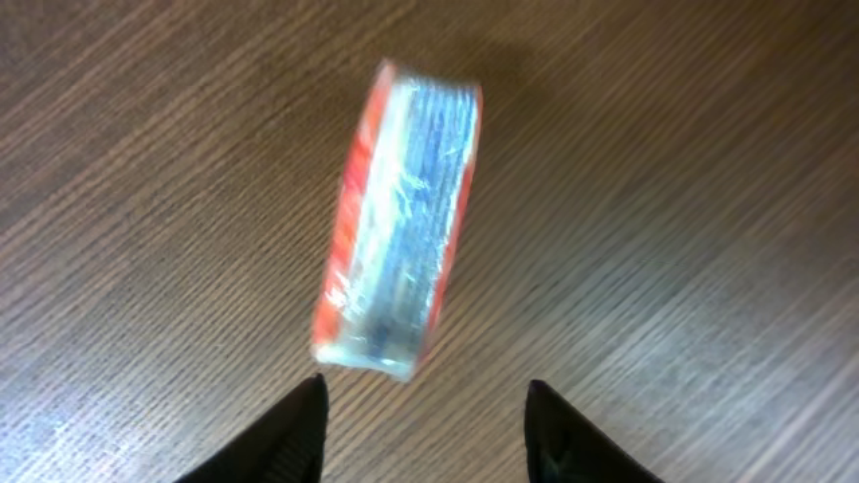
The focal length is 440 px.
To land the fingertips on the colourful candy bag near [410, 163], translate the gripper 0.00 m left, 0.04 m up and 0.04 m forward.
